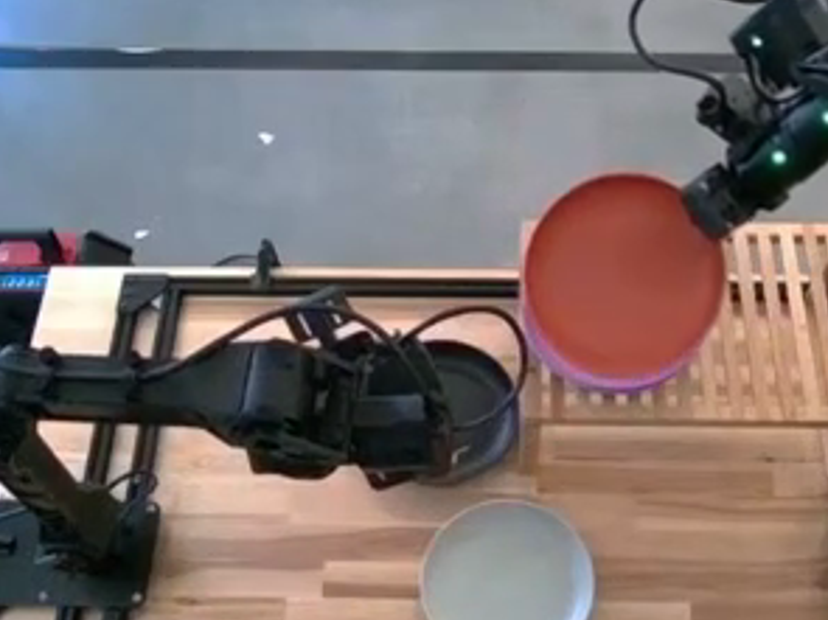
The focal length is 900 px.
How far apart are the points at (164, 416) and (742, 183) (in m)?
0.522
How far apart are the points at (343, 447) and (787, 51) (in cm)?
46.3
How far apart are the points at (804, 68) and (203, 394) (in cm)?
50.7
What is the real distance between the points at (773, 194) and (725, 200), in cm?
5.4
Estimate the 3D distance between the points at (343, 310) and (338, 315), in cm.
0.7
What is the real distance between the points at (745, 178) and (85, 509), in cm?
70.5
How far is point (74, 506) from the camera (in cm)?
86.7
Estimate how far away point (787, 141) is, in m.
0.739
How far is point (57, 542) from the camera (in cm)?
89.2
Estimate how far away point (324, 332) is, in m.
0.747
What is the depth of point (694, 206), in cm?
75.9
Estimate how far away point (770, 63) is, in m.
0.715
